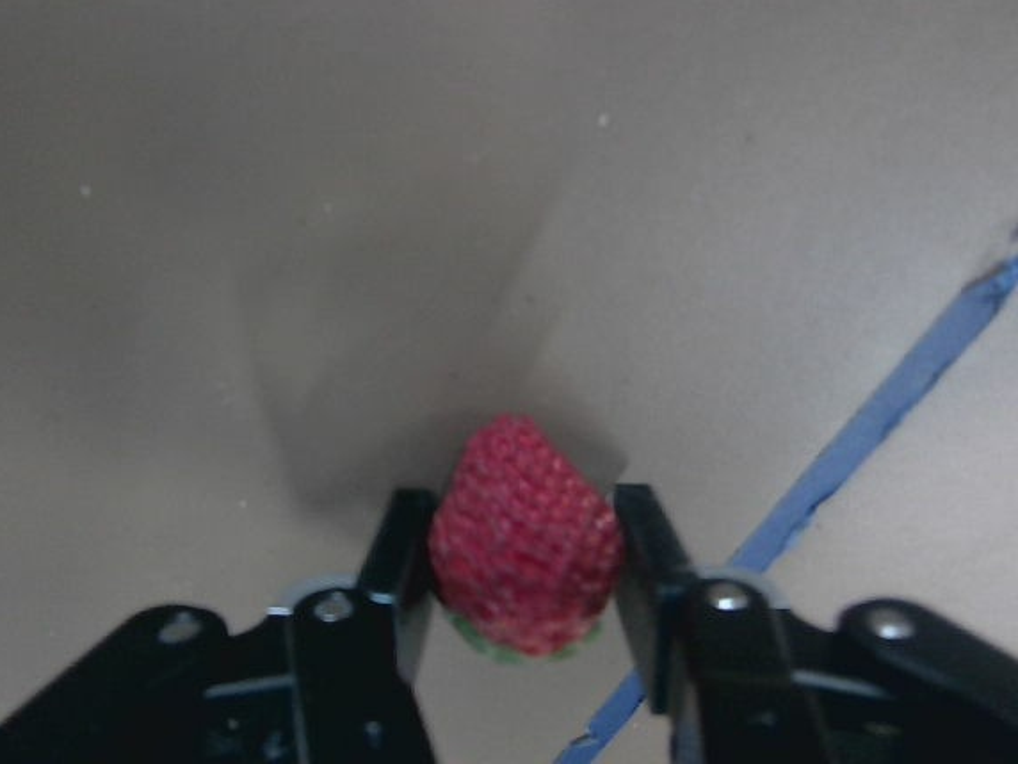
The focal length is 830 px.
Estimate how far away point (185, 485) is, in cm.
14.4
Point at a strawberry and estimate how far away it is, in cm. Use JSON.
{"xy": [525, 542], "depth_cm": 12.8}
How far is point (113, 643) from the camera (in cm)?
10.3
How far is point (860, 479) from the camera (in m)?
0.17
